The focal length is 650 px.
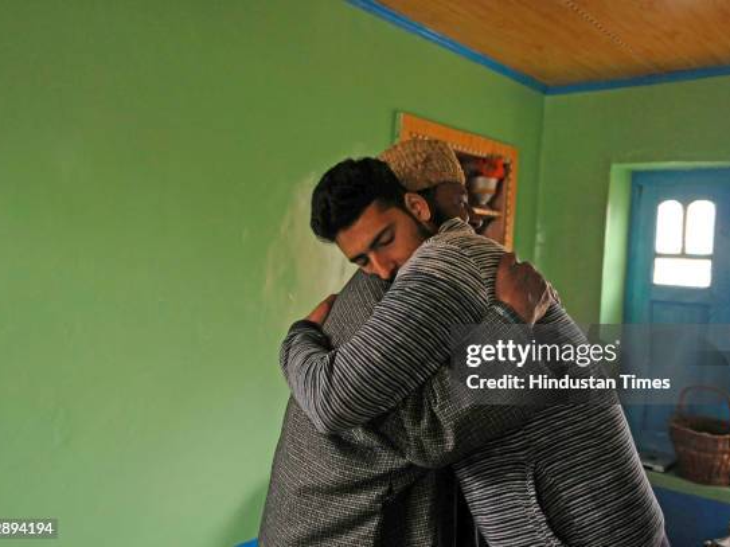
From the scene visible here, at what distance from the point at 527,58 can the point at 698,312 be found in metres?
1.27

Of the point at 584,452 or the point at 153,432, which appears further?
the point at 153,432

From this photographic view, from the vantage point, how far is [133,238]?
1.48 meters

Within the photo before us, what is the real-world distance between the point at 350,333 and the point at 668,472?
2.10 meters

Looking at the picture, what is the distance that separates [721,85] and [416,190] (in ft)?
6.64

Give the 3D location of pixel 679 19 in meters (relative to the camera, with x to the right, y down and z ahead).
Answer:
(0.99, -0.80, 2.01)

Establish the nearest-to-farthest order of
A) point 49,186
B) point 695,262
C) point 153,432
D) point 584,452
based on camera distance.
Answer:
point 584,452 < point 49,186 < point 153,432 < point 695,262

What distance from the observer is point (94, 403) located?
1.44 m

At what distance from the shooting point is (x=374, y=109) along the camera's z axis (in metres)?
2.09

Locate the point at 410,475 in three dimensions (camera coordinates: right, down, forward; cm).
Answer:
(6, 27, 87)

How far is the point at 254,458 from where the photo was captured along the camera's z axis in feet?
5.99

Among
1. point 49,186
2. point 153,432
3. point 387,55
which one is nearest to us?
point 49,186

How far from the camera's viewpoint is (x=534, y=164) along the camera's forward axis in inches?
115

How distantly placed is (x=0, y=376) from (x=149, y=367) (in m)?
0.33

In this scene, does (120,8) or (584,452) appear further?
(120,8)

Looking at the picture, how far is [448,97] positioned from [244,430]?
1383 mm

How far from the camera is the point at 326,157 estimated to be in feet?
6.37

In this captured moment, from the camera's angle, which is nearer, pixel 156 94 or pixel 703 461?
pixel 156 94

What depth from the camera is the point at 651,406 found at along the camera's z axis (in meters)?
2.82

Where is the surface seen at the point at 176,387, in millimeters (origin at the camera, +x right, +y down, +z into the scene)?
(-464, 282, 1607)

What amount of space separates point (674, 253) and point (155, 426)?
224 cm

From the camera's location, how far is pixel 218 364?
1704 mm

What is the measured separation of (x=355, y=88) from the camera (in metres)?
2.02
